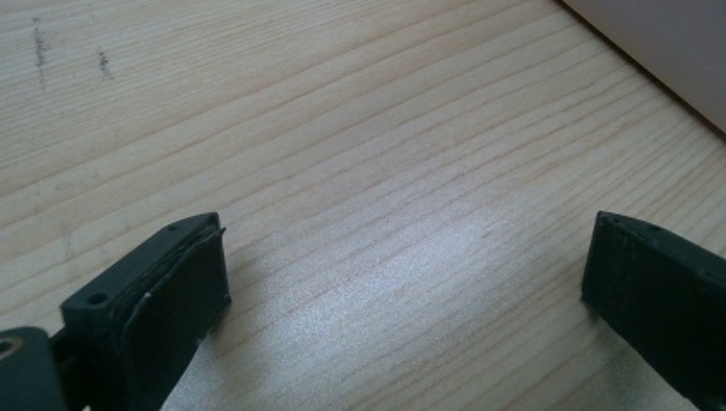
Prompt: Compute the depth of the pink box at (677, 59) in camera coordinates.
Response: About 125 mm.

Prompt: Please tell me the depth of the surface at (154, 19) as seen from the camera.
Response: About 150 mm.

Prompt: What's the camera depth reading for the surface at (624, 269)?
Response: About 75 mm.

Prompt: Which of these is closer to the viewer: the surface at (547, 329) or the surface at (569, 79)?
Response: The surface at (547, 329).

Prompt: Please report the distance between the lens and the surface at (685, 47).
Response: About 121 mm.

